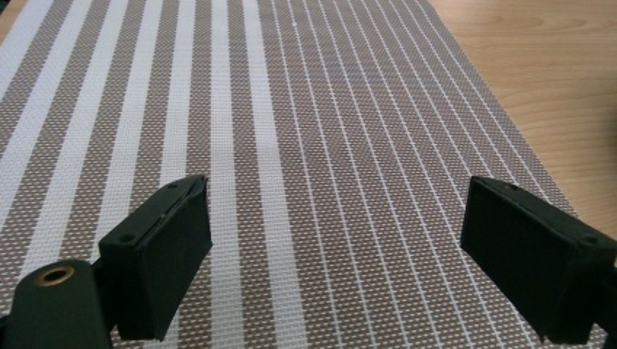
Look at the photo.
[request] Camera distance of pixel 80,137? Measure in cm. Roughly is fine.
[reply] around 15cm
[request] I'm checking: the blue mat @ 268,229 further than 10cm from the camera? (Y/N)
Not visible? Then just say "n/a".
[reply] n/a
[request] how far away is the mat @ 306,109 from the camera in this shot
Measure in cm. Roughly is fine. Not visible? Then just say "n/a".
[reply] around 18cm
